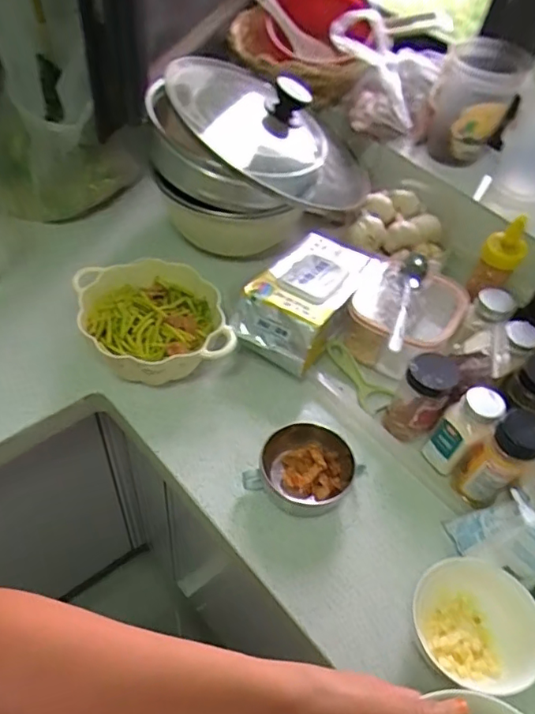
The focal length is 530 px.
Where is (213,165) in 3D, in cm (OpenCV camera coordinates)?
(-7.4, -24.2, 75.1)

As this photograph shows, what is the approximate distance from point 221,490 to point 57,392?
26.8 centimetres

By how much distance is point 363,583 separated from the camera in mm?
571

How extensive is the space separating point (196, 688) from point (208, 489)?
358mm

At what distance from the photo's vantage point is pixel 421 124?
95.8cm

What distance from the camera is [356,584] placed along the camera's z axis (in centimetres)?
56.9

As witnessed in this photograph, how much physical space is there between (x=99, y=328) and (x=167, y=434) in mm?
164

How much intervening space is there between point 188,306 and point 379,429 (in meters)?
0.308

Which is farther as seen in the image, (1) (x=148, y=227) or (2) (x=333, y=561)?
(1) (x=148, y=227)

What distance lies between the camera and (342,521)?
2.072ft

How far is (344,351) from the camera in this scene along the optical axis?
795 mm

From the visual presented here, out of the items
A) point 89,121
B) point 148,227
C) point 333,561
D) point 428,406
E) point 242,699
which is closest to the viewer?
point 242,699

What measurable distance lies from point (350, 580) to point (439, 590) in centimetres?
9.1

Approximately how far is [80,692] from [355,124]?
0.908 m

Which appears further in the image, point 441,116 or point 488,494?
point 441,116

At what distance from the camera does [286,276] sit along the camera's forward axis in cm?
77.3

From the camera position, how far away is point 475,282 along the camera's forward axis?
77.3cm

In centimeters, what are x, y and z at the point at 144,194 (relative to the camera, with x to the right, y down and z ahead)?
(-22.0, -27.6, 98.8)

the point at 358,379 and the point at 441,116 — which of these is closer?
the point at 358,379

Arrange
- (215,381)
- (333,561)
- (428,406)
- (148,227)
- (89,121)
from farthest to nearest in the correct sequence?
(148,227) > (89,121) > (215,381) > (428,406) > (333,561)

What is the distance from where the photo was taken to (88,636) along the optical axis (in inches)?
11.69

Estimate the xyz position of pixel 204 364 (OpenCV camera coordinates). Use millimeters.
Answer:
(-89, 14, 756)

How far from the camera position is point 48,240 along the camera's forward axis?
3.028ft
